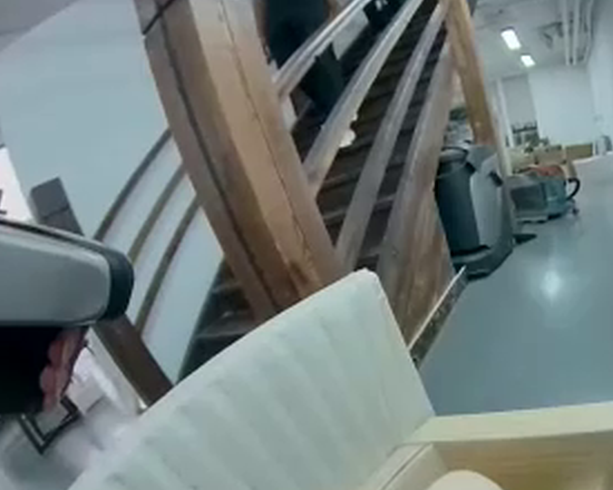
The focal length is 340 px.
- pixel (148, 332) distance from lens: 1.87 m
- Distance (pixel (406, 212), pixel (346, 47)): 3.12 m
- direct distance pixel (192, 221)–pixel (148, 332): 0.70 m
- pixel (406, 212) depth: 1.39 m
- distance from camera to pixel (346, 47): 3.77 m
- distance from camera to pixel (585, 210): 2.35 m
- foreground pick, pixel (446, 357) vs pixel (192, 221): pixel (446, 357)
- pixel (224, 292) depth value: 2.05 m
